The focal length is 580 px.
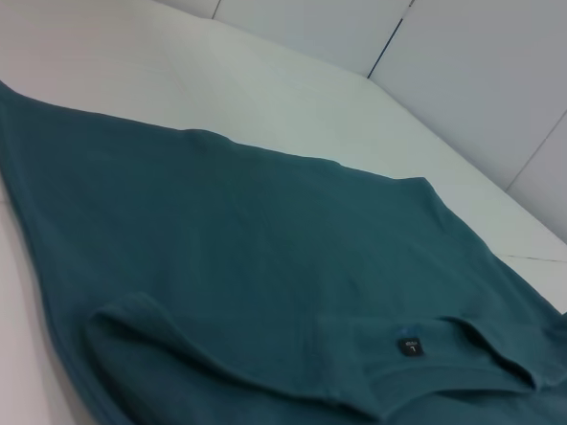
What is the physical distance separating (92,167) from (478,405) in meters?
0.315

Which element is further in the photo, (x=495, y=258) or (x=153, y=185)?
(x=495, y=258)

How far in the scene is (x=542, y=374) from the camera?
18.45 inches

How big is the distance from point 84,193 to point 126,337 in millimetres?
127

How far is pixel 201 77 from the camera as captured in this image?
27.83 inches

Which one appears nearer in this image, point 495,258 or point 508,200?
point 495,258

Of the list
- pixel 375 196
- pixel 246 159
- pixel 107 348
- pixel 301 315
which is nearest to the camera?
pixel 107 348

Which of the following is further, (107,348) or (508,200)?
(508,200)

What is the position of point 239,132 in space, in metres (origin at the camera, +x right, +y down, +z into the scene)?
(-0.046, -0.085, 0.620)

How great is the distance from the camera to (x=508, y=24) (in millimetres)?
1020

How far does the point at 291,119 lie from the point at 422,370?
41.9 cm

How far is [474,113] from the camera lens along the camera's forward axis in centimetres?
105.8

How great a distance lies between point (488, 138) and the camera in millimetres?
1035

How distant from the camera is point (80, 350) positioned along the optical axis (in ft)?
0.915

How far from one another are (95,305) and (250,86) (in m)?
0.516

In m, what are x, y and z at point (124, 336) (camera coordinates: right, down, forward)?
(-0.081, 0.064, 0.299)

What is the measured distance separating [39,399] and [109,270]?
0.322 feet

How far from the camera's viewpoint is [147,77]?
62.2cm

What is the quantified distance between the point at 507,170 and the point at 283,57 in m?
0.426

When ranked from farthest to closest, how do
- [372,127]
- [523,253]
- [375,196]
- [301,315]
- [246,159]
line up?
[372,127] → [523,253] → [375,196] → [246,159] → [301,315]

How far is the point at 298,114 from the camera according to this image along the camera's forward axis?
0.775 m

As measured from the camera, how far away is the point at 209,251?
40.2 centimetres

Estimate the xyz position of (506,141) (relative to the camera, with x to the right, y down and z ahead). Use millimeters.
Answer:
(381, -122, 1012)
